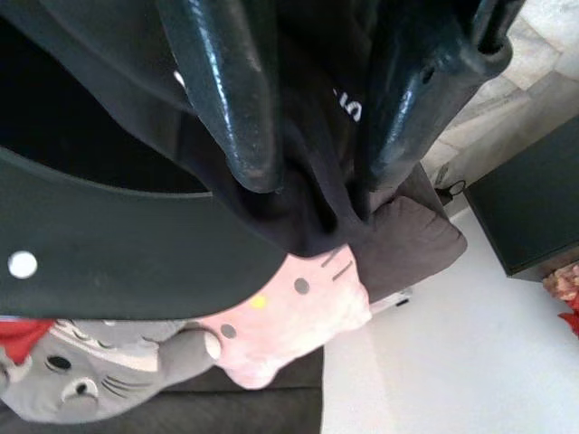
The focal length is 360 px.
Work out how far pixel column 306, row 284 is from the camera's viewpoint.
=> about 74.6 cm
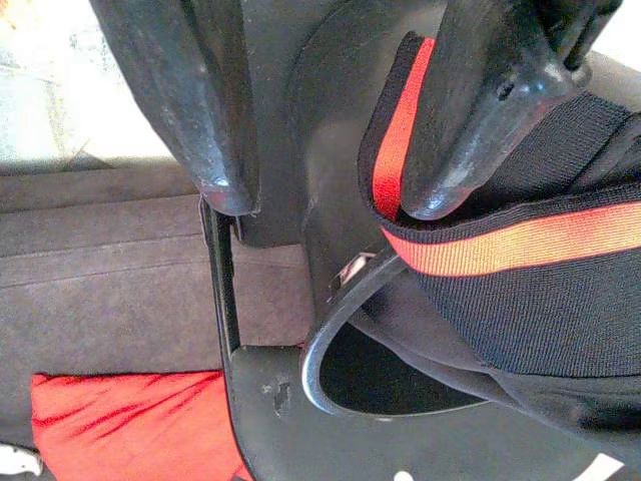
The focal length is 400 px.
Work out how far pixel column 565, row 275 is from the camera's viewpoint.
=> about 10.8 cm
